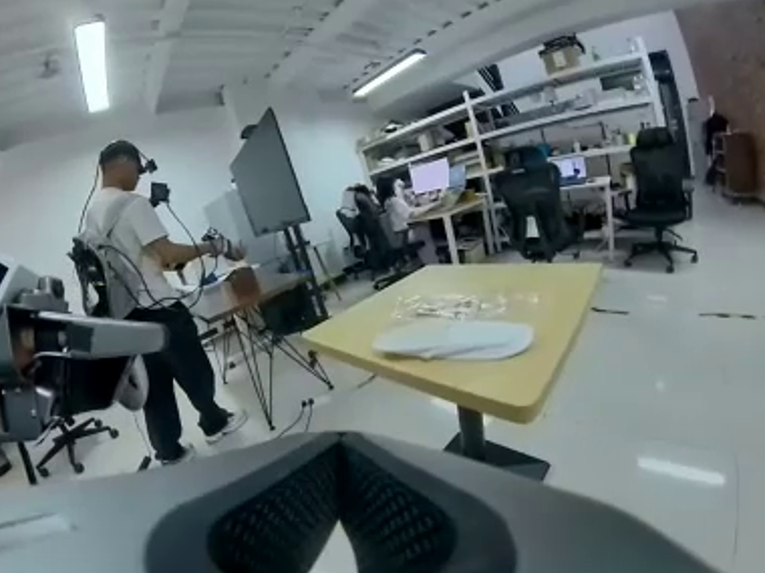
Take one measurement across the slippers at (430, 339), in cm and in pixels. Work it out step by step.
Physical size: about 29.4 cm
Opposite edges: (375, 339), (532, 339)
Apparent size = 532 - 375 = 157 px
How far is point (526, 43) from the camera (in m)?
2.646
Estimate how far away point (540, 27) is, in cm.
239.6
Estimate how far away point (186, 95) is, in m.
2.967
